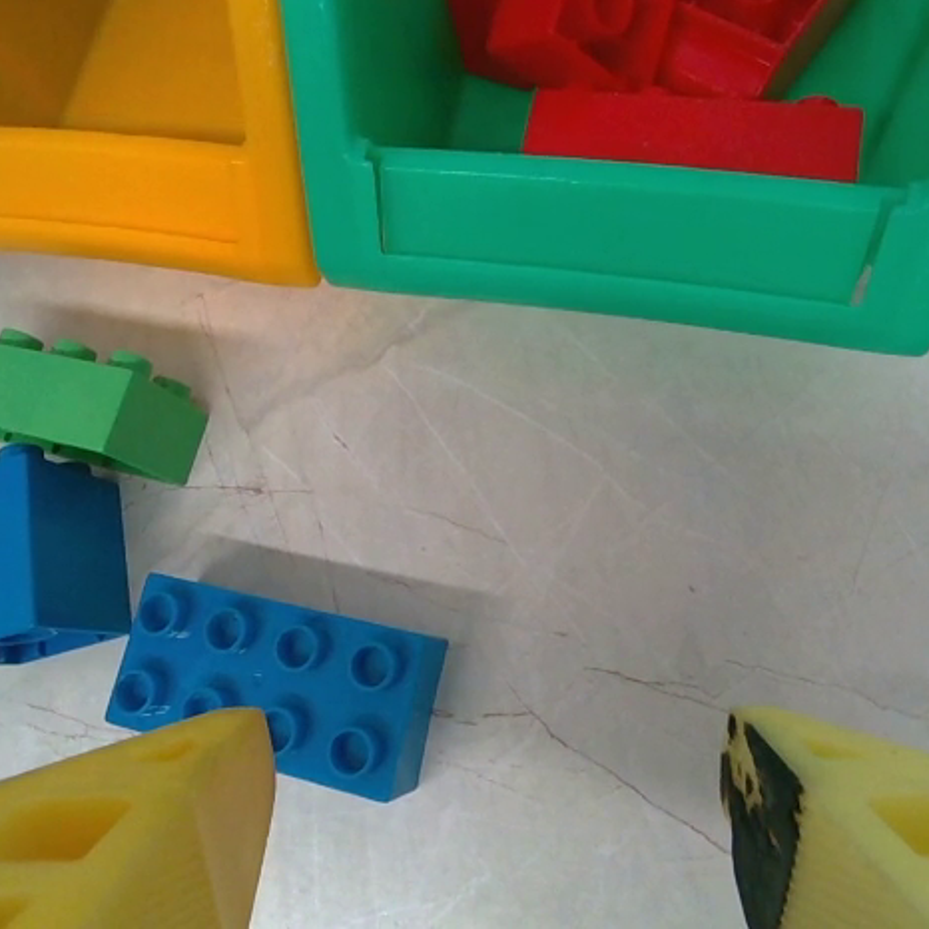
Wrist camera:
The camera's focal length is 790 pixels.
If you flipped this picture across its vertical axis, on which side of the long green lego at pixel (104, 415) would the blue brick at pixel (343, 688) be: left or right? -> Left
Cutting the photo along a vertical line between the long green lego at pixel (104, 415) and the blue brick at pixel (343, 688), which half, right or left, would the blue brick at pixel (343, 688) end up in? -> Right
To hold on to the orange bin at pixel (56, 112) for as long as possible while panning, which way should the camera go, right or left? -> Left
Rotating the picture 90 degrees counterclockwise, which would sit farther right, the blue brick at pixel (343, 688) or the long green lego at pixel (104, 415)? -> The blue brick
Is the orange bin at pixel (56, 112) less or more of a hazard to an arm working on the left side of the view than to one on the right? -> More
